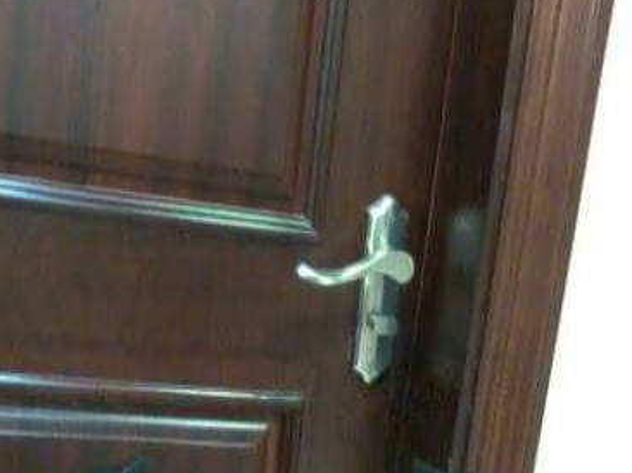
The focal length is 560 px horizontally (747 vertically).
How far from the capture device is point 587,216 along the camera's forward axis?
571 mm

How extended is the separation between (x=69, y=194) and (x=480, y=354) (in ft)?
1.335

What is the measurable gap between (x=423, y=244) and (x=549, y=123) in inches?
5.98

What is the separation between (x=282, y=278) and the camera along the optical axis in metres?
0.597

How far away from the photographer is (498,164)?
0.541m

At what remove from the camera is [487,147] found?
55.3cm

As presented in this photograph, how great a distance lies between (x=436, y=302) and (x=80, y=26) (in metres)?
0.406

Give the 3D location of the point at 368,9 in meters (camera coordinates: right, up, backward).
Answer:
(0.051, 0.170, -0.586)

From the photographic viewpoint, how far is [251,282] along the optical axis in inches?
23.17

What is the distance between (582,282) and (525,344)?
0.287ft

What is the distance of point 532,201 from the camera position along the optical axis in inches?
20.83

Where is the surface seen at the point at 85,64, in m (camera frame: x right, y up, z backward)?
(-0.217, 0.122, -0.519)

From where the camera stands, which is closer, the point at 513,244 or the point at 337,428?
the point at 513,244

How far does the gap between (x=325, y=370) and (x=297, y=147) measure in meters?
0.186

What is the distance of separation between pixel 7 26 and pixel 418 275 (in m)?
0.444

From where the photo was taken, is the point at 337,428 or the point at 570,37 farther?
the point at 337,428

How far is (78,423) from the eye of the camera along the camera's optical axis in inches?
21.79

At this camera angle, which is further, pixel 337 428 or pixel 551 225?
pixel 337 428

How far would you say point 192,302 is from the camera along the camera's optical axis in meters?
0.573

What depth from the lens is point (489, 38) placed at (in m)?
0.563

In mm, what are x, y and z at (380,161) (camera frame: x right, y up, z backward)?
(67, 59, -610)
